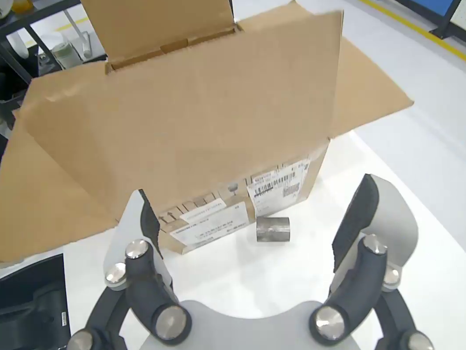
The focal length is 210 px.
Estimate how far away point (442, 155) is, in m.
1.073
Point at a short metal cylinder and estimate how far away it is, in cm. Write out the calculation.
Position in the image: (274, 230)
Endpoints: (256, 229), (290, 229)
Span in the image = 290 − 256 = 34 px
True span ≈ 4.9 cm
Depth = focal length × true span / span in the image = 210 × 4.9 / 34 = 30.3 cm
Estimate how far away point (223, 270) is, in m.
0.320
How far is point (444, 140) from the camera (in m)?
1.121
